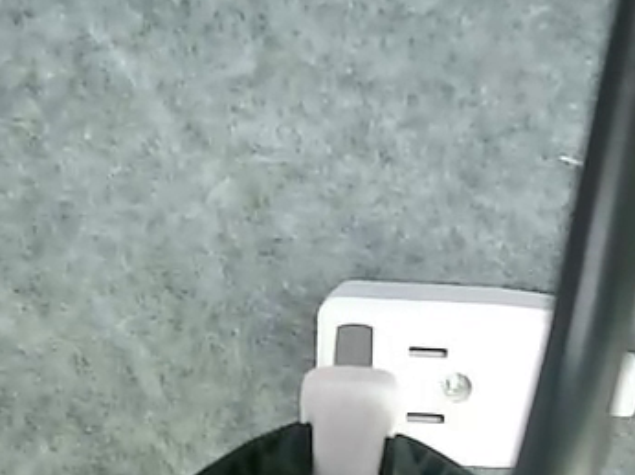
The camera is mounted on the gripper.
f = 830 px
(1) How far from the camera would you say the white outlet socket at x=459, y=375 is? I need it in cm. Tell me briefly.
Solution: Around 14.3cm.
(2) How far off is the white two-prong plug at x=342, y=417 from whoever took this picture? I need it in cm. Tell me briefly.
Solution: 12.6cm, roughly.
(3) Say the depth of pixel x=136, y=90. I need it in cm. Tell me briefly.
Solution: I'd say 16.2cm.
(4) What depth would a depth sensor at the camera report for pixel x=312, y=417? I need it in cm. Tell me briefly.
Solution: Pixel x=312, y=417 sits about 12.8cm away.
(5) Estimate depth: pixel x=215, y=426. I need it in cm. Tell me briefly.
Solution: That's 18.1cm.
